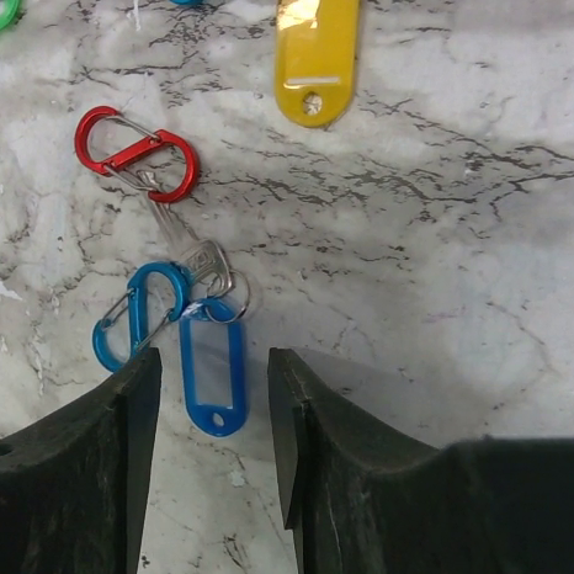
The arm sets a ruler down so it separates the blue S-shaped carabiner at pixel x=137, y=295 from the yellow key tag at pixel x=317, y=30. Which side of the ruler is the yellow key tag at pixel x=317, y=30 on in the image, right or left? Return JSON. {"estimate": "right"}
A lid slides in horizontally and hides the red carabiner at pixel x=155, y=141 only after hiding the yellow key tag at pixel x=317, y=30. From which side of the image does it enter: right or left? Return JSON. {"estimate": "right"}
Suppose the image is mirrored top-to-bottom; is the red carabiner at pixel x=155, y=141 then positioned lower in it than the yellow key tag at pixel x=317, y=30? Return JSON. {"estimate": "no"}
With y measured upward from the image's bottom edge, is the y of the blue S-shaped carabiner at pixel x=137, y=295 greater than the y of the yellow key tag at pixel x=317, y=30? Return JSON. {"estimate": "no"}
